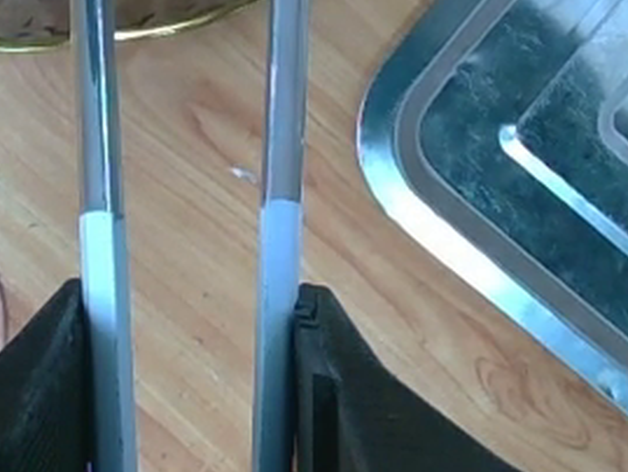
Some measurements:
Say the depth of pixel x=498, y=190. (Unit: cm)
33.0 centimetres
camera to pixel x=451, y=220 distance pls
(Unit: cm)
32.5 centimetres
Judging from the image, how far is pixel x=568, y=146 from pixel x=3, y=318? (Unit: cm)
19.1 centimetres
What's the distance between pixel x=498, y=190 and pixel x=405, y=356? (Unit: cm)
6.2 centimetres
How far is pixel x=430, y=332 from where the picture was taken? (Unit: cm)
33.5 centimetres
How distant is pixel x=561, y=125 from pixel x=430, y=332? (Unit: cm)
8.0 centimetres
